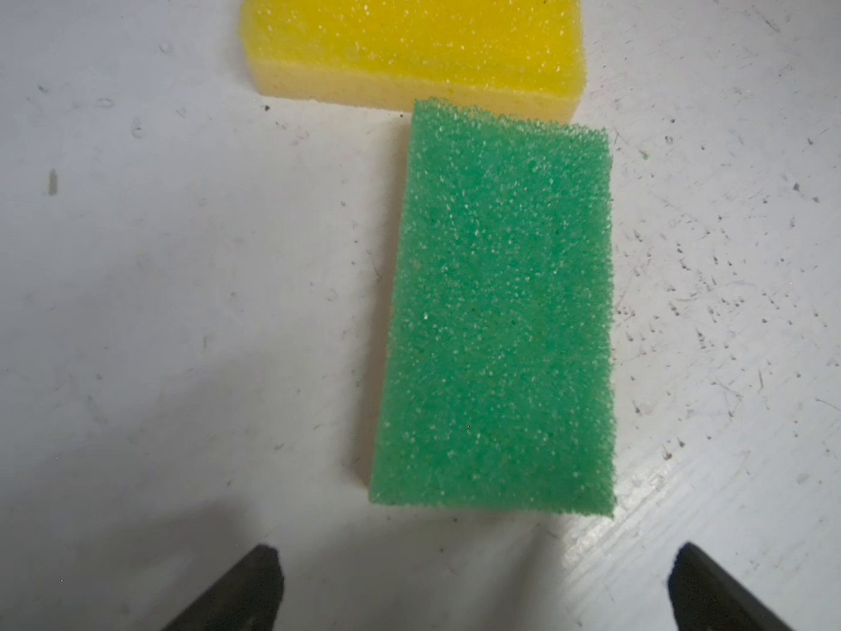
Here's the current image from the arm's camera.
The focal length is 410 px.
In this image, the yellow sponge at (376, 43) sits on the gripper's left.
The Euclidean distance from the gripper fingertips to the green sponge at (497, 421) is 3 centimeters.
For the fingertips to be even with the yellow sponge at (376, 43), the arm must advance 10 centimeters.
